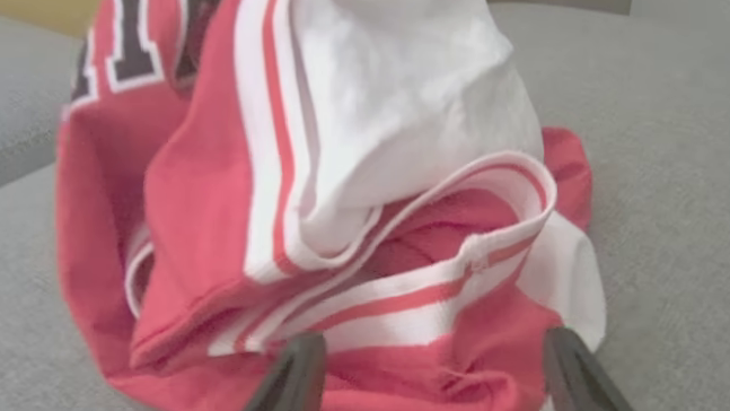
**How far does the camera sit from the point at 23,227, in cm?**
Maybe 26.5 cm.

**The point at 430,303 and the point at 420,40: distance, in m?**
Approximately 0.091 m.

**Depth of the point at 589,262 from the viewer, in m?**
Approximately 0.164 m.

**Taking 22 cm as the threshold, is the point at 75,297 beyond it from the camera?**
no

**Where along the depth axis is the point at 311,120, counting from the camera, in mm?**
About 143 mm from the camera.

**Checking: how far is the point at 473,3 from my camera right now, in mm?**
The point at 473,3 sits about 193 mm away.

